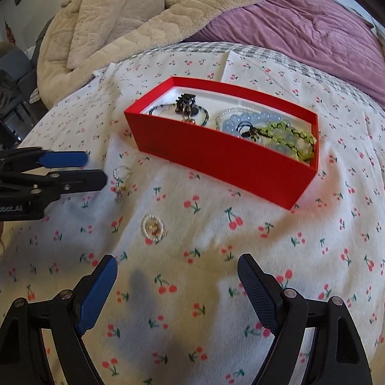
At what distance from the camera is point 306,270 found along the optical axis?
0.112 metres

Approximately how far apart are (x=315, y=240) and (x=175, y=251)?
11.7 centimetres

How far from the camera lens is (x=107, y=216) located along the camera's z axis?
155 mm

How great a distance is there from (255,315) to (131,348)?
3.57 inches

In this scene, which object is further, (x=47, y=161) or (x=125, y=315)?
(x=47, y=161)

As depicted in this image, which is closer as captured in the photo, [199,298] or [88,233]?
[199,298]

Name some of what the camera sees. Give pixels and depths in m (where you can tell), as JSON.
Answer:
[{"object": "cherry-print bed", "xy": [325, 236], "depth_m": 0.123}, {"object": "bracelet", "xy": [121, 181]}, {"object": "box", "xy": [215, 159], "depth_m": 0.152}, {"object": "small pearl ring", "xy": [152, 229]}]

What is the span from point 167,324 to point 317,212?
0.156 metres

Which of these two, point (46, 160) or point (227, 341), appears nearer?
point (227, 341)

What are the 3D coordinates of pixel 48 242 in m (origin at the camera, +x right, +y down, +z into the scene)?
(-0.145, 0.047, 0.137)

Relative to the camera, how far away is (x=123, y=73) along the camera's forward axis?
33.6cm

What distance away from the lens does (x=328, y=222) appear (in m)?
0.129

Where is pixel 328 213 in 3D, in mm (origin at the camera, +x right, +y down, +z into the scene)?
(127, 16, 134)

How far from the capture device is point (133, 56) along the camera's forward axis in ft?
1.285

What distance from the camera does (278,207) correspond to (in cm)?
14.9

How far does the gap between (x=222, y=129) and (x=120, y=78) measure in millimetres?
300

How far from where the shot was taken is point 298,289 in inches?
4.11

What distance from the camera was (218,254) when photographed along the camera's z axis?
0.421ft
